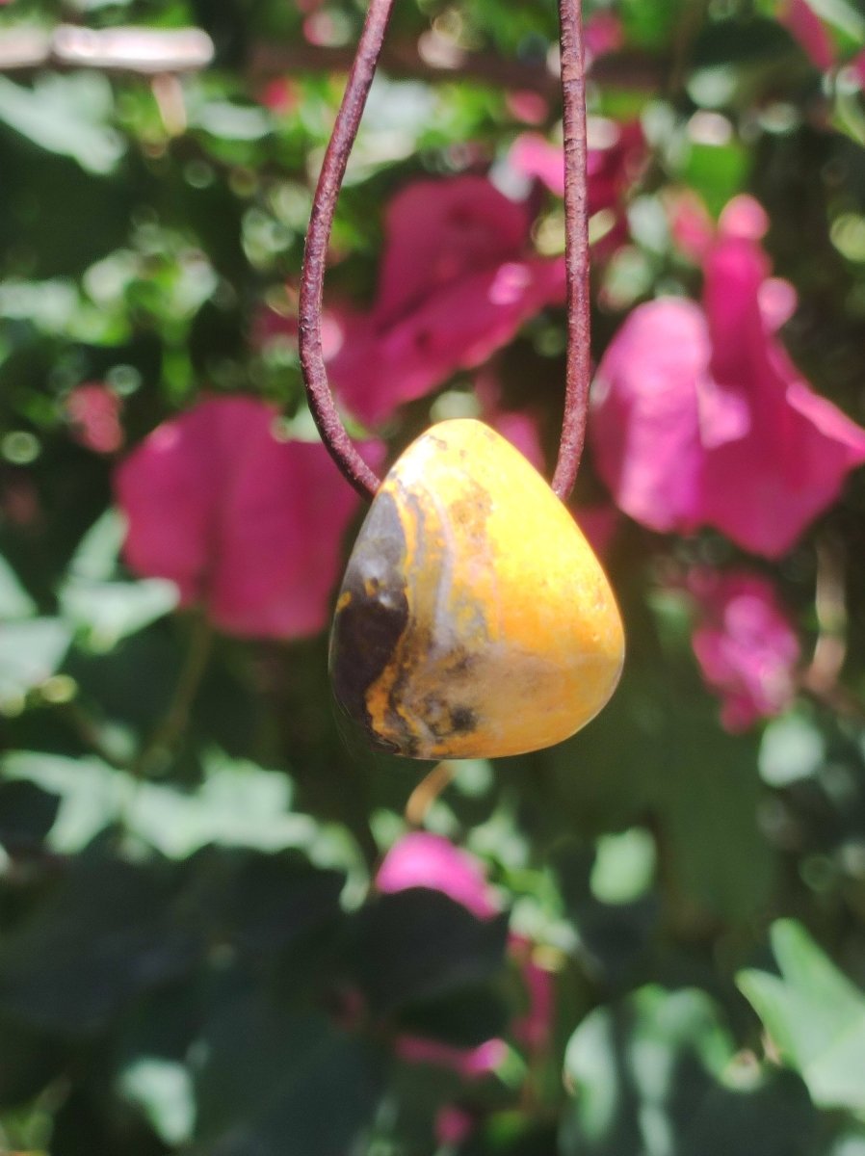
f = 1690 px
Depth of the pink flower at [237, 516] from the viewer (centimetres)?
24 centimetres

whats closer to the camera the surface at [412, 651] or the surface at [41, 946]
the surface at [412, 651]

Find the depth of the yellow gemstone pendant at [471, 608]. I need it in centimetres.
15 centimetres

